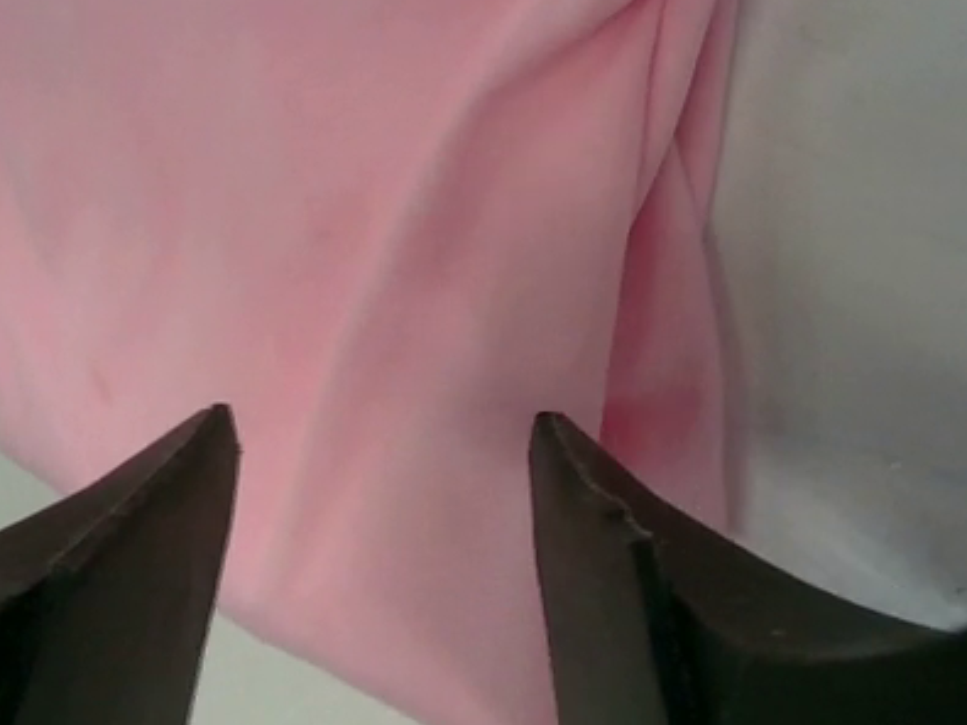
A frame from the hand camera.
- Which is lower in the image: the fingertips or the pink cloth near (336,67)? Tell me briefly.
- The fingertips are lower in the image.
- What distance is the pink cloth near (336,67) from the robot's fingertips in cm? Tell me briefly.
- About 9.6 centimeters straight-line.
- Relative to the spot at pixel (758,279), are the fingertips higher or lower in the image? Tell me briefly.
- The fingertips are lower in the image.
